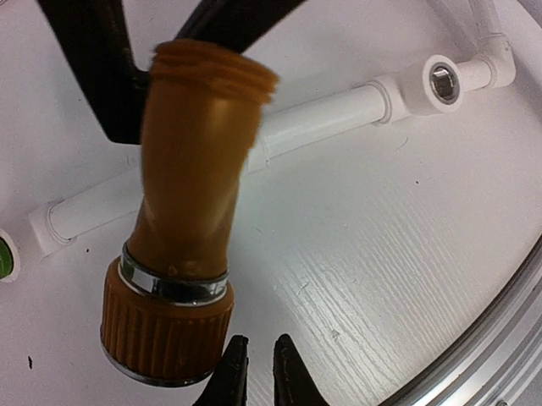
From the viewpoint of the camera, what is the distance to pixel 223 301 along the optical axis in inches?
2.76

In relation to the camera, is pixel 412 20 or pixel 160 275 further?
pixel 412 20

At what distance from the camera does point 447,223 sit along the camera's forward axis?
0.184 metres

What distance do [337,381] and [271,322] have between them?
6.4cm

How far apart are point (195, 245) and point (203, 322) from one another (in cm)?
2.0

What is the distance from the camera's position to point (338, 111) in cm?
17.3

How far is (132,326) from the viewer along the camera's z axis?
6.1 centimetres

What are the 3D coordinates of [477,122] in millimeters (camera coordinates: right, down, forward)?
(188, -67, 201)

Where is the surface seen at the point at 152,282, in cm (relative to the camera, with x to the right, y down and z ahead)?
(-2.6, 2.0, 6.3)

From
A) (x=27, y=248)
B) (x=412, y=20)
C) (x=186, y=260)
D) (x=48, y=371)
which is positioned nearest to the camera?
(x=186, y=260)

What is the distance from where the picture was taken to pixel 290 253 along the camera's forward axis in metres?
0.181

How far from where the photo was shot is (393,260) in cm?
17.9

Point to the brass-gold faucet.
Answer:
(190,194)

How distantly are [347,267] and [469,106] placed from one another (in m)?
0.183

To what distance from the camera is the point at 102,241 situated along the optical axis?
18.1cm

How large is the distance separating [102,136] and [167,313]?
186 millimetres

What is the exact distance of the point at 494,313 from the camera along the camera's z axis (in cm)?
16.5

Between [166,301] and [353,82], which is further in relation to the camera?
[353,82]
